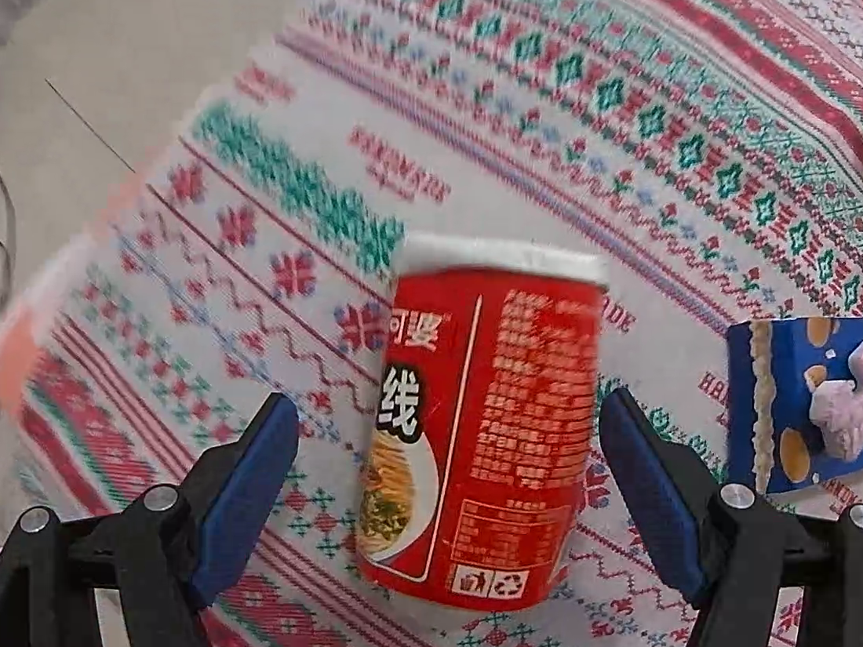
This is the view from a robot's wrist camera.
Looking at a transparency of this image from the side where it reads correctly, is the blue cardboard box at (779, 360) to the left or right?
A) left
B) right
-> B
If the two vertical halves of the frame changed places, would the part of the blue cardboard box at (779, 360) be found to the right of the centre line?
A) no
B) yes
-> A
